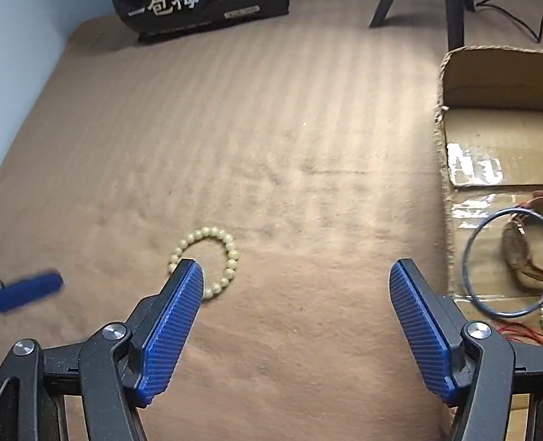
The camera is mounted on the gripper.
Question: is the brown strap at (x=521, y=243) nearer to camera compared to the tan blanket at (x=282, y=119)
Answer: yes

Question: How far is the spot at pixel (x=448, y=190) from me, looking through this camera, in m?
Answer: Roughly 0.163 m.

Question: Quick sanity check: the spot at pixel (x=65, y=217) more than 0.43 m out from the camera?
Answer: no

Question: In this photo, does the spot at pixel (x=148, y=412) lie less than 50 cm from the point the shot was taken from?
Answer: yes

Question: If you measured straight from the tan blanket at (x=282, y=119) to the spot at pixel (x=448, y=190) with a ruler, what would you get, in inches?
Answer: It comes to 6.9 in.

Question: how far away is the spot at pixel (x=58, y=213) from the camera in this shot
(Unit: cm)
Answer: About 34.1 cm from the camera.

